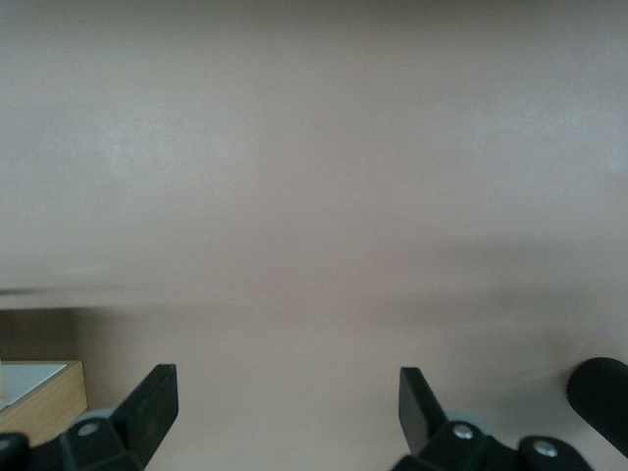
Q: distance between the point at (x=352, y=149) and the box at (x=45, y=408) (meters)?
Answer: Estimated: 0.521 m.
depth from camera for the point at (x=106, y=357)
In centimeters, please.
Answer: 55.1 cm, roughly.
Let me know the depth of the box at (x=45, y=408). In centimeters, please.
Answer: Close to 48.6 cm.
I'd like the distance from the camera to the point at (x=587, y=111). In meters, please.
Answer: 0.486 m, roughly.
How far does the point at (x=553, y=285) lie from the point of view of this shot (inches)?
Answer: I'd estimate 20.5 in.
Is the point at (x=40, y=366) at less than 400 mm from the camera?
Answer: No
